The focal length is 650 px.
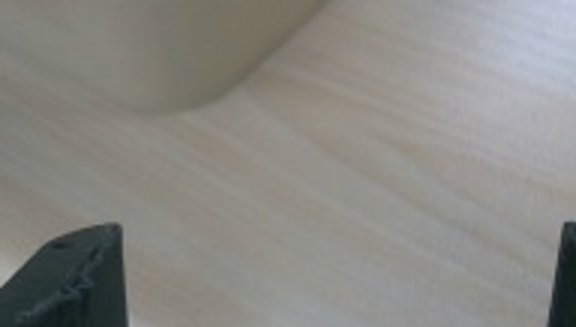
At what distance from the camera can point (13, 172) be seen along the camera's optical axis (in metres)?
0.176

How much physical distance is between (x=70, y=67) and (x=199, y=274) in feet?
0.253

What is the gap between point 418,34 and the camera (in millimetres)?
207

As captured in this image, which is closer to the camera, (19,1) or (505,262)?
(505,262)

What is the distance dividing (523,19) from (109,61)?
0.128m

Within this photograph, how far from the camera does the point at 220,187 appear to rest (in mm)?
172

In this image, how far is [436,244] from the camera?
160mm

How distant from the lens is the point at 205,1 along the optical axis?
165 millimetres

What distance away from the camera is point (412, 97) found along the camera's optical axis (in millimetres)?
190

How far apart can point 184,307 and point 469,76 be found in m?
0.107

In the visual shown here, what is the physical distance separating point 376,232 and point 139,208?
6.1cm

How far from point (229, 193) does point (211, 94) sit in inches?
1.29

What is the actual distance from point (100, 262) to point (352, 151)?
10.3 cm

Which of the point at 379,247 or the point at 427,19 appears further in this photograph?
the point at 427,19

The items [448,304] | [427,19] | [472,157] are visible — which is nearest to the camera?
[448,304]

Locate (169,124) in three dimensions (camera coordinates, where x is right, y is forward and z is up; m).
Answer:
(-0.033, 0.185, 0.011)

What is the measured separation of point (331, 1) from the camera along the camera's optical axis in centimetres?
21.6

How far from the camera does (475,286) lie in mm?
153

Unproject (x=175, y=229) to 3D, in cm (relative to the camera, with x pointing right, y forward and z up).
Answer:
(-2.8, 16.4, -1.7)

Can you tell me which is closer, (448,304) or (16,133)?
(448,304)

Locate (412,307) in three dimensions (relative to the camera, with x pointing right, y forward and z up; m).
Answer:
(0.029, 0.150, -0.034)

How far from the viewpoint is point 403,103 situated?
0.189 meters

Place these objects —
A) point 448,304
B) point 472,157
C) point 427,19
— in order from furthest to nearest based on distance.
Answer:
1. point 427,19
2. point 472,157
3. point 448,304
